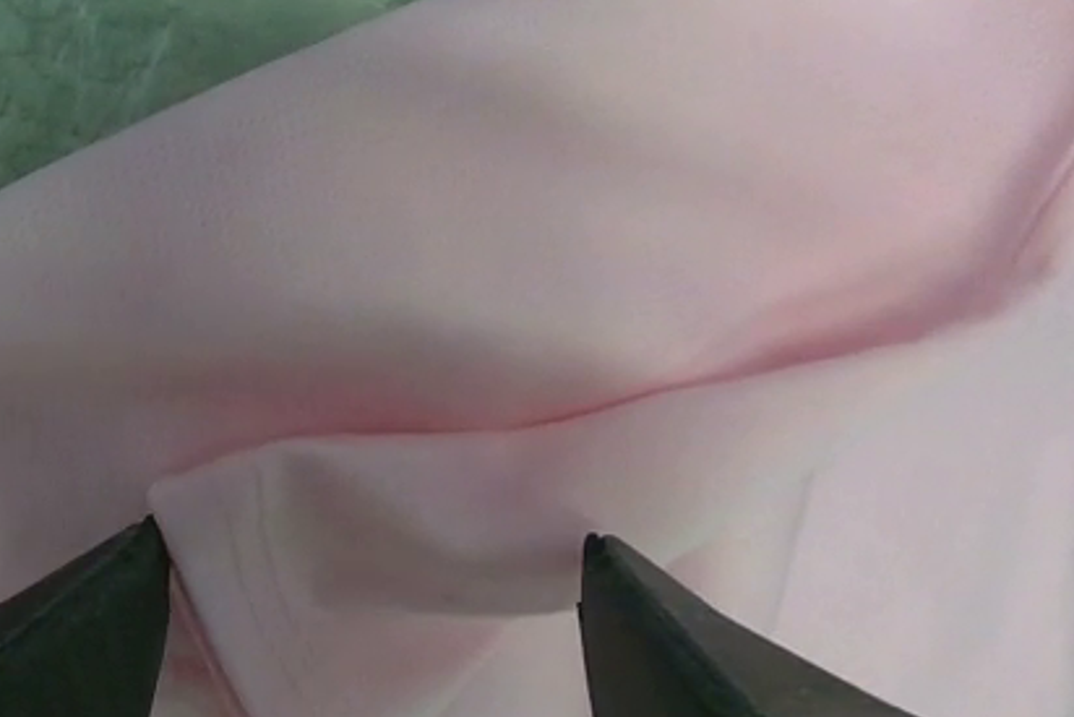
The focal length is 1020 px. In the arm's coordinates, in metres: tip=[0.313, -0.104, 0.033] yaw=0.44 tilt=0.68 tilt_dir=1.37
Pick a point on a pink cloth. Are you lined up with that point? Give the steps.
Pink cloth: pixel (778, 235)
Spot straight below the gripper: (343, 521)
Error right in the image ≈ 0.085 m
Error up in the image ≈ 0.038 m
Image right, in the arm's axes = (cos(yaw), sin(yaw)) = (cos(0.44), sin(0.44)) = (0.905, 0.426)
Image up, in the arm's axes = (-sin(yaw), cos(yaw)) = (-0.426, 0.905)
Move = error right × image right + error up × image up = 0.085 × (0.905, 0.426) + 0.038 × (-0.426, 0.905) = (0.061, 0.071) m
Target = tip + move = (0.313, -0.104) + (0.061, 0.071) = (0.374, -0.033) m
Length of the move = √(0.061² + 0.071²) = 0.094 m
Lined up (within 0.02 m)? 0.094 ≥ 0.02, so no
